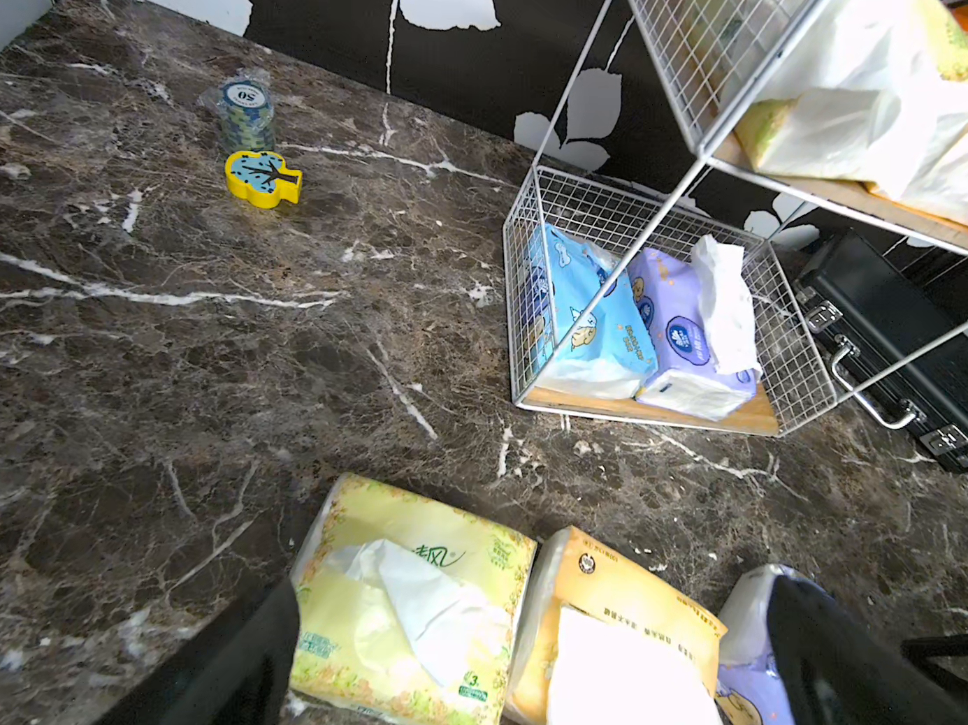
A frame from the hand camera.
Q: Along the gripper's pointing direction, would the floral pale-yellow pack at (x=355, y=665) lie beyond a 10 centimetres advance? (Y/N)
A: N.
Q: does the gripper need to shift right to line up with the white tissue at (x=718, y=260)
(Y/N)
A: Y.
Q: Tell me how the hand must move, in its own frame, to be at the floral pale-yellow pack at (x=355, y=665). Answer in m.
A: Move the gripper 0.086 metres left, 0.137 metres down and 0.068 metres forward.
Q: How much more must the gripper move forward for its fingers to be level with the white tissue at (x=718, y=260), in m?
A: Around 0.351 metres forward.
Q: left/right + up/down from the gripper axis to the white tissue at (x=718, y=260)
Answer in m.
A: The sideways and vertical offset from the gripper's axis to the white tissue at (x=718, y=260) is 0.162 metres right and 0.048 metres down.
